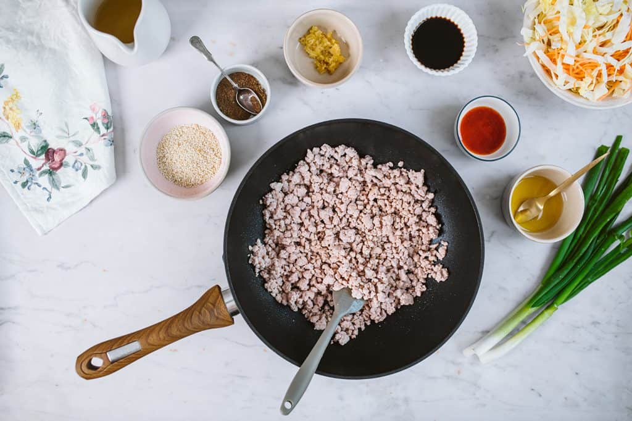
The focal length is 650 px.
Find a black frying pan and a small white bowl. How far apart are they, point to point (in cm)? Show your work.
Black frying pan: pixel (291, 324), depth ~ 74.0 cm
Small white bowl: pixel (157, 136), depth ~ 74.4 cm
Gap in the image plane ~ 26.3 cm
Depth gap = 74.4 - 74.0 = 0.4 cm
Total distance = sqrt(gap in the image plane**2 + depth gap**2) = sqrt(26.3**2 + 0.4**2) = 26.3 cm
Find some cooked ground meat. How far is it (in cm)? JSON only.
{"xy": [348, 237], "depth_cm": 74.2}
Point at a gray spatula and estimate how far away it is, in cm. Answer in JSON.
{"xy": [318, 349], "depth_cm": 67.0}
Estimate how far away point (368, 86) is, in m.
0.776
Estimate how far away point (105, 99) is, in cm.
75.8
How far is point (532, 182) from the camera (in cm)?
75.5
